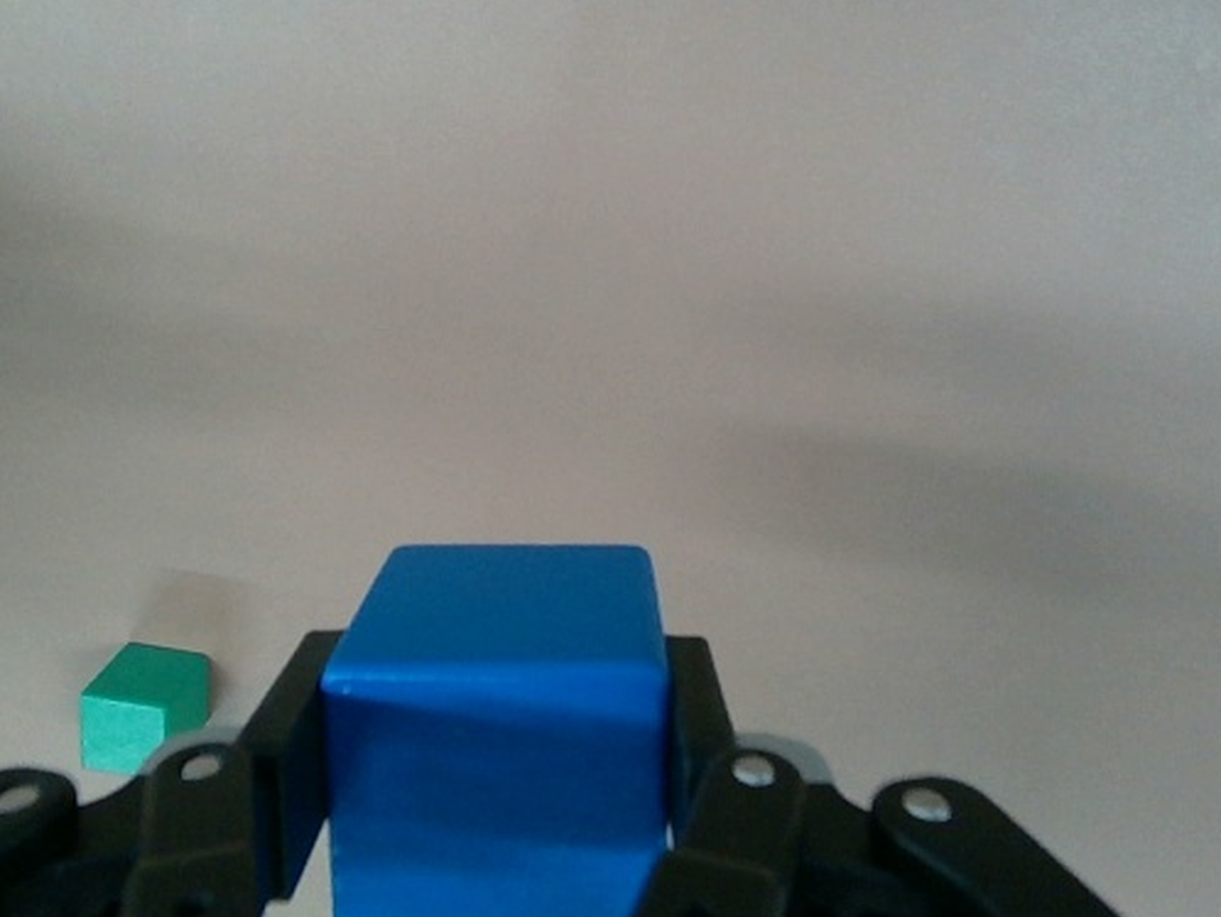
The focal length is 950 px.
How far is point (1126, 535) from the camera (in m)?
0.480
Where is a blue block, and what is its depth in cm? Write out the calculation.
Pixel: (496, 680)
Opposite edges: (327, 736), (663, 736)
Size in pixels = 663 − 327 = 336 px
True size ≈ 4.6 cm
Depth = focal length × true size ÷ size in pixels = 950 × 4.6 ÷ 336 = 13.0 cm
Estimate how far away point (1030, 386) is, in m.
0.463
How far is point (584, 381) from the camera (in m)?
0.480
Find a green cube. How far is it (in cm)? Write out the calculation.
Pixel: (145, 695)
Opposite edges: (82, 708), (209, 708)
Size in pixels = 209 − 82 = 127 px
True size ≈ 6.7 cm
Depth = focal length × true size ÷ size in pixels = 950 × 6.7 ÷ 127 = 50.1 cm
